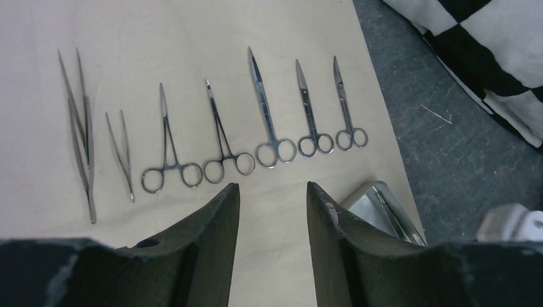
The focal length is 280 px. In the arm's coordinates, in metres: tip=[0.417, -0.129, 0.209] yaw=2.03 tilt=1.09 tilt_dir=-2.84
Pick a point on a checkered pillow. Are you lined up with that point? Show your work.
Checkered pillow: pixel (481, 33)
Going straight down, the gripper lands at: (227, 199)
Offset right in the image: about 0.319 m
Offset up in the image: about 0.214 m
Image right, in the arm's axes = (cos(yaw), sin(yaw)) = (cos(2.03), sin(2.03)) = (-0.443, 0.896)
Image up, in the arm's axes = (-sin(yaw), cos(yaw)) = (-0.896, -0.443)
Move = offset right * image right + offset up * image up = 0.319 * (-0.443, 0.896) + 0.214 * (-0.896, -0.443) = (-0.333, 0.191) m
Goal = tip + move = (0.417, -0.129) + (-0.333, 0.191) = (0.084, 0.062) m
Distance to move = sqrt((-0.333)^2 + 0.191^2) = 0.384 m
Lined up (within 0.02 m)? 0.384 >= 0.02, so no
